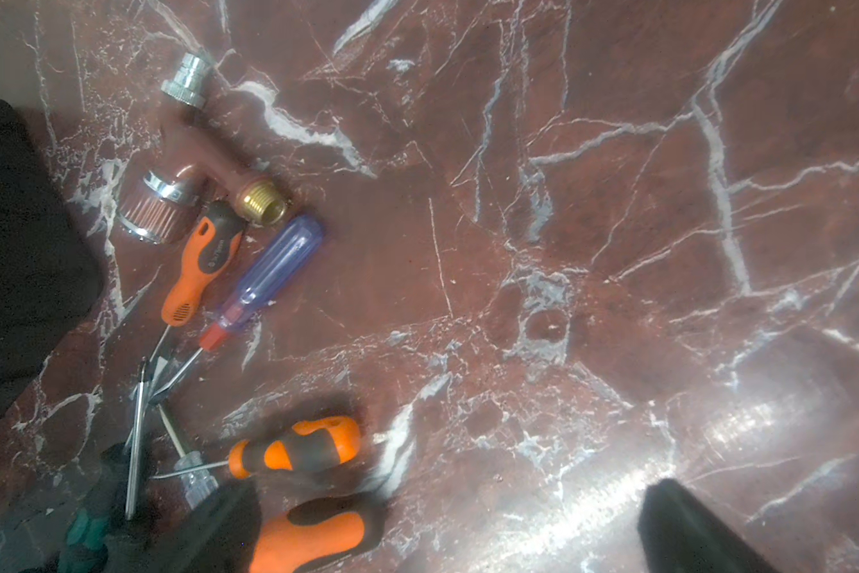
Q1. Say whether the orange handle at pixel (210, 250) is less than 500 mm from the pincer tips.
A1. yep

Q2. Would the gripper still be short of the orange screwdriver at pixel (317, 445) after advancing 50 mm in the direction it points?
A2. yep

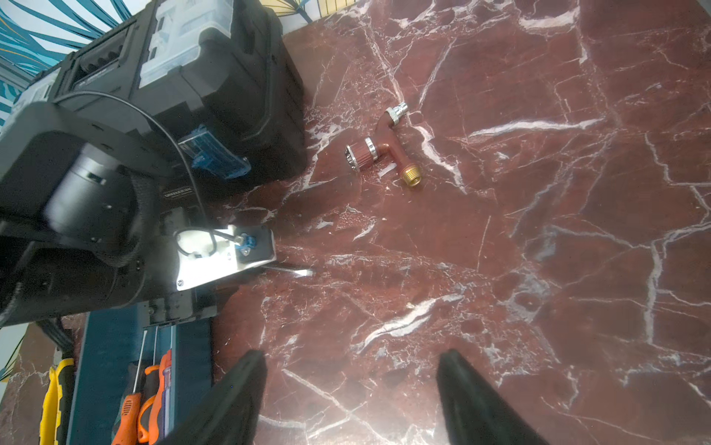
Q3. Say whether the orange handle at pixel (134, 397) is less than 900 mm from the pincer tips.
A3. yep

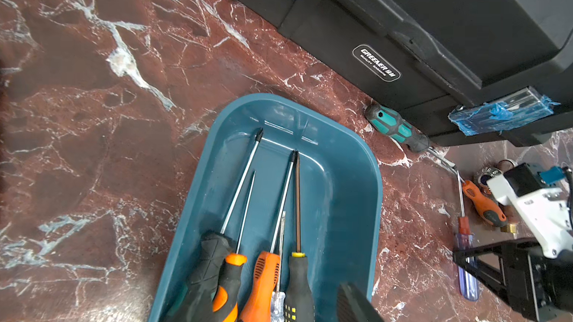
Q4. Say whether the black-and-yellow screwdriver at pixel (298, 295) is less than 70 mm from the pincer tips.
A4. nope

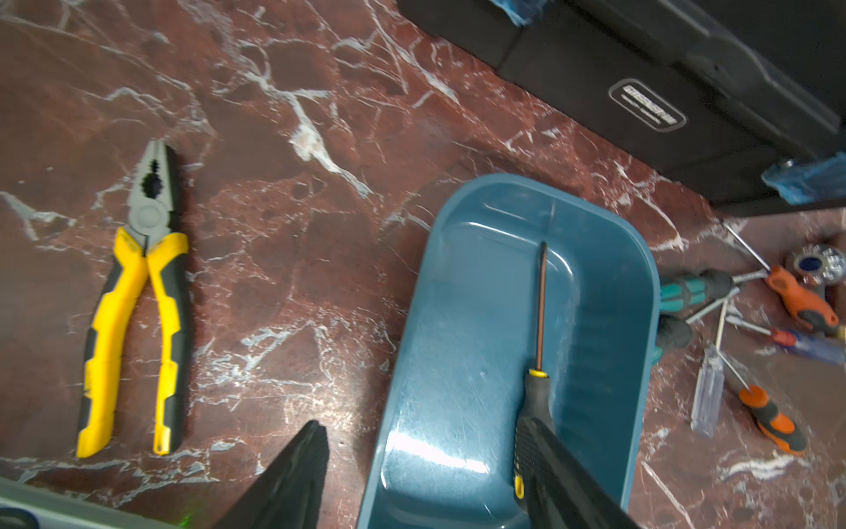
Q5. Say whether the black-and-yellow screwdriver at pixel (536, 401) is less than 400 mm from the pincer tips.
A5. yep

